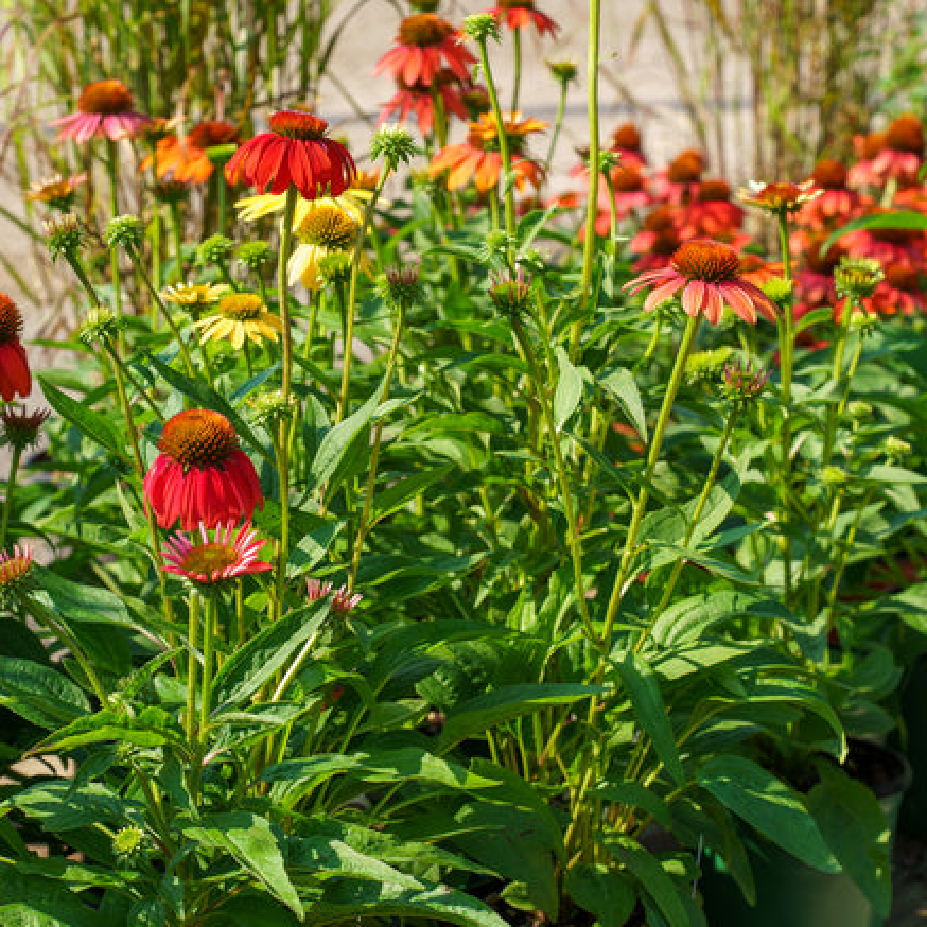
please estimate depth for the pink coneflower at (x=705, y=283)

Looks like 136.3 cm.

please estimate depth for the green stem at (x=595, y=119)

Looks like 139.6 cm.

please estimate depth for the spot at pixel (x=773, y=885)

Looks like 164.1 cm.

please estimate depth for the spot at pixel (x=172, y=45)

Looks like 210.5 cm.

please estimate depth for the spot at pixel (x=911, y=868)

Looks like 191.3 cm.

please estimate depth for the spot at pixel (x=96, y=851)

Looks like 136.0 cm.

